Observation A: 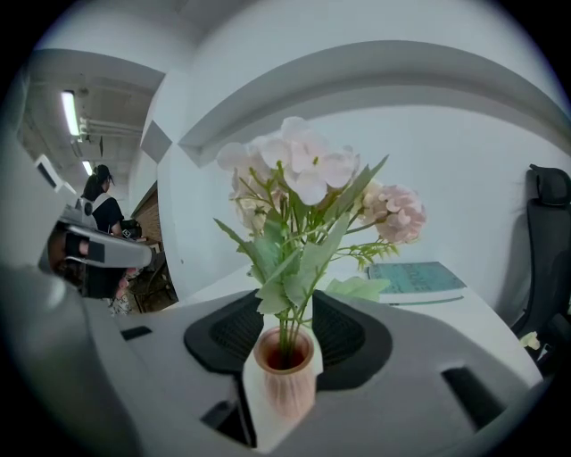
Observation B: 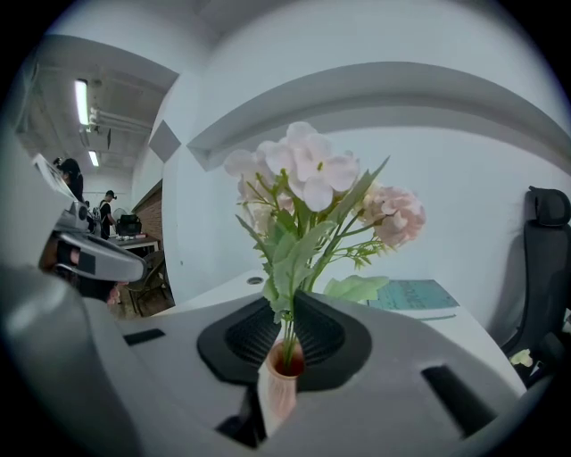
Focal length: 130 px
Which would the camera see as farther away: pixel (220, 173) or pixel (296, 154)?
pixel (220, 173)

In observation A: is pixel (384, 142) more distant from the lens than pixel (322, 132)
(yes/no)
no

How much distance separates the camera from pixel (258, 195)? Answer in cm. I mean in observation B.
10.4 centimeters

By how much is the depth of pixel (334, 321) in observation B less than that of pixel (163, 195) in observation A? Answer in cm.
67.1 centimeters

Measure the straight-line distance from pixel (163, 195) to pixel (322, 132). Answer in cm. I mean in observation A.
103.1 centimeters

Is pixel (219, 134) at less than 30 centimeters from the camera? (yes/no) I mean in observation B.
no

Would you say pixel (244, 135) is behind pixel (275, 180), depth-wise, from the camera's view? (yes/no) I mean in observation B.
yes

